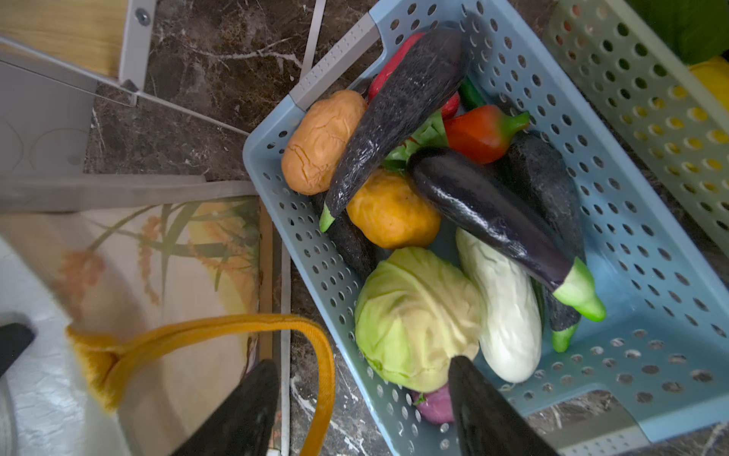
Measured in 3D, the distance from the red pepper located at 477,132 to the cabbage located at 414,315 is 134 millimetres.
The distance between the lens and the cabbage located at 414,315 is 162 millimetres.
Between the blue basket located at 631,236 and the spot at 478,383, the one closer to the camera is the spot at 478,383.
Looking through the camera, the spot at 631,186 is about 138 millimetres away.
The 3D distance between the blue basket located at 631,236 and the spot at 417,277 comes to 136 millimetres.
The actual distance between the spot at 515,214 and the potato located at 321,141 is close to 144 millimetres.
Relative to the camera, the red pepper located at 477,132 sits at a depth of 191 millimetres.
The estimated depth of the spot at 328,282 from the camera is 222 millimetres.
